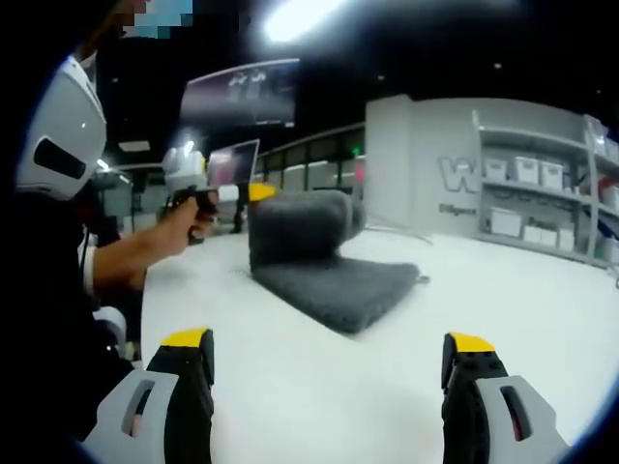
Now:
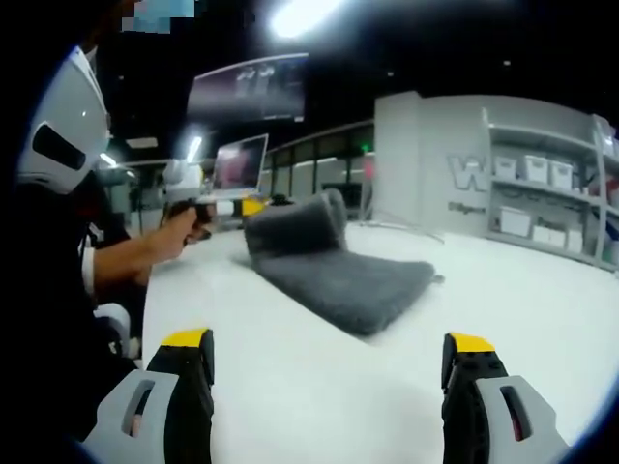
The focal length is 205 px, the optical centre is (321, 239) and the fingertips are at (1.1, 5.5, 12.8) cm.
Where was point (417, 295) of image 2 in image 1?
[401, 295]
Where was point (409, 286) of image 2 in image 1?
[393, 287]
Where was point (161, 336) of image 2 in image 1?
[160, 337]
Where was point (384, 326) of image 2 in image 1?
[367, 324]
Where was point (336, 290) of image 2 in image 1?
[323, 291]
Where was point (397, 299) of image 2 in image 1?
[380, 298]
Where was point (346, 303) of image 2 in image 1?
[332, 302]
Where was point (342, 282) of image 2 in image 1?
[330, 283]
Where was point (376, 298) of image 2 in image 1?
[360, 298]
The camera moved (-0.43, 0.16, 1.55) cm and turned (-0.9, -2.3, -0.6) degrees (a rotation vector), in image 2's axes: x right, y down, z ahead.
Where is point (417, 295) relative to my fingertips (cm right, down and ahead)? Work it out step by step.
Same point in image 1: (401, 295)
Lens distortion: small
Corrected for the turn = (401, 295) rotated by (0.9, 2.3, 0.6) degrees = (410, 293)
Parallax in x = 410 − 417 = -7 px, too small to triangulate
Depth by eye ≈ 23.5 cm
Right of the camera ≈ 12.2 cm
Down from the camera ≈ 7.2 cm
From the fingertips = (right, down, depth) − fingertips = (12.2, 7.2, 23.5) − (1.1, 5.5, 12.8) = (11.1, 1.7, 10.7) cm
Between the fingers? no
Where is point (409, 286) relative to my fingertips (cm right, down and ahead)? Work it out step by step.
Same point in image 1: (393, 287)
Lens distortion: small
Corrected for the turn = (393, 287) rotated by (0.9, 2.3, 0.6) degrees = (402, 285)
Parallax in x = 402 − 409 = -7 px, too small to triangulate
Depth by eye ≈ 22.9 cm
Right of the camera ≈ 10.7 cm
Down from the camera ≈ 5.8 cm
From the fingertips = (right, down, depth) − fingertips = (10.7, 5.8, 22.9) − (1.1, 5.5, 12.8) = (9.6, 0.3, 10.1) cm
Between the fingers? no
